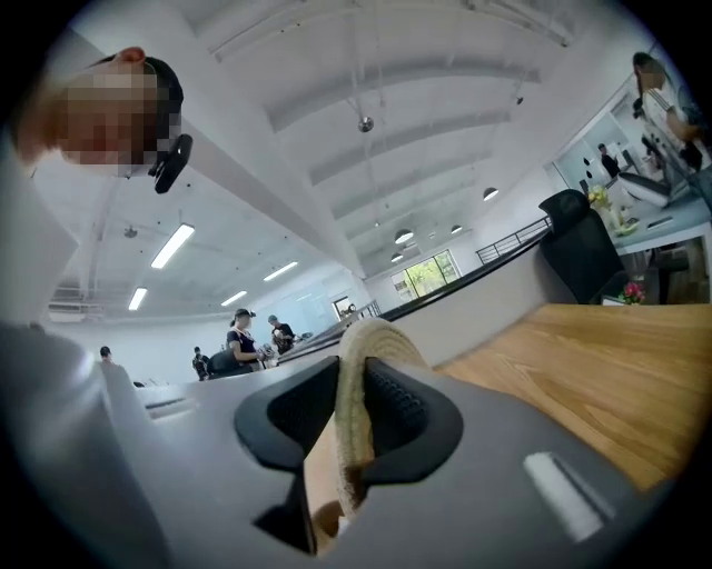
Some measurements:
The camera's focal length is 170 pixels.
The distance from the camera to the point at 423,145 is 3.2 m.
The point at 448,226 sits 6.4 m from the camera.
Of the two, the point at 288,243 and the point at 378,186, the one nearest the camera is the point at 378,186.
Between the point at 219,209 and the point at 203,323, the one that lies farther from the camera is the point at 203,323.
